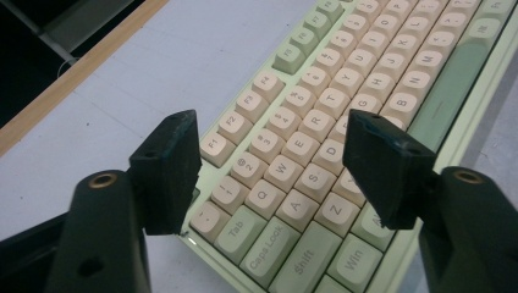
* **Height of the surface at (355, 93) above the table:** 0.025m
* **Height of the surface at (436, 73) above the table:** 0.026m
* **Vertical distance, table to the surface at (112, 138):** 0.000m
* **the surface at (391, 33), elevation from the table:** 0.029m
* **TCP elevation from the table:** 0.080m
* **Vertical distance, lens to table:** 0.167m
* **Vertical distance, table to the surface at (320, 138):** 0.027m
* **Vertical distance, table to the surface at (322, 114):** 0.031m
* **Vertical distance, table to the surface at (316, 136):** 0.028m
